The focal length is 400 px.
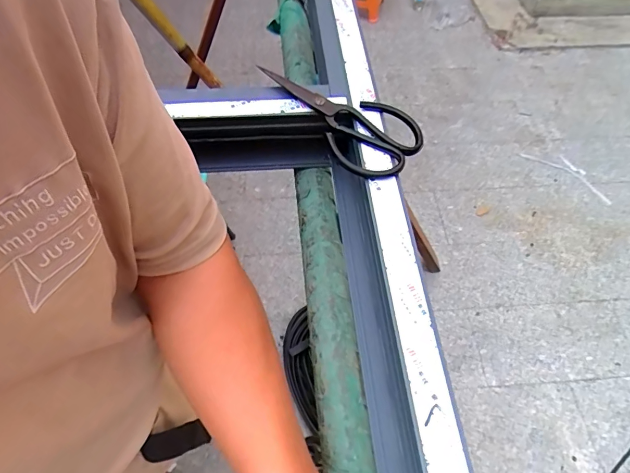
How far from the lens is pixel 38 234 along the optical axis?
0.684ft

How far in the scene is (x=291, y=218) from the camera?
6.000 ft

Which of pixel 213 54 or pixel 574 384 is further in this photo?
pixel 213 54

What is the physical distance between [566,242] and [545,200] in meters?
0.210

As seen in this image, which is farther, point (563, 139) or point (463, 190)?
point (563, 139)

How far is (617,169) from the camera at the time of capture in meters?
2.018

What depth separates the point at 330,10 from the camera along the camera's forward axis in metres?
0.608

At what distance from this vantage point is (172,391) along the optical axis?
0.459 metres

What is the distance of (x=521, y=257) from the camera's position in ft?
5.562

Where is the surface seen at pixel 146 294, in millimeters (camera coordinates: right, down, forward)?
(-149, 51, 355)

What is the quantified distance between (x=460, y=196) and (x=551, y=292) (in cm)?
54.3

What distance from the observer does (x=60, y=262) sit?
0.223 meters

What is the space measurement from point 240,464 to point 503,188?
1.856 m

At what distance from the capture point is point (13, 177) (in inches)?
7.50

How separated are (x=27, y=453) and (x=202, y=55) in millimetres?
1897

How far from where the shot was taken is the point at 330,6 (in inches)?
24.30

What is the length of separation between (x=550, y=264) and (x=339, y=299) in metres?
1.554

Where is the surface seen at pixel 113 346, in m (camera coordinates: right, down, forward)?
(-0.154, 0.084, 0.306)

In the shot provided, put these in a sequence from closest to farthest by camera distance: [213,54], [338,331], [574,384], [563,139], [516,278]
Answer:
[338,331] → [574,384] → [516,278] → [563,139] → [213,54]

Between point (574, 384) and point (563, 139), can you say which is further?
point (563, 139)

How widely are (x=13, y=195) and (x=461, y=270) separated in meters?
1.675

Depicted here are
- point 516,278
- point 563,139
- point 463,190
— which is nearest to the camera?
point 516,278

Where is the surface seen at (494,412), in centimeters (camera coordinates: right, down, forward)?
(62.8, 61.4, 139.9)
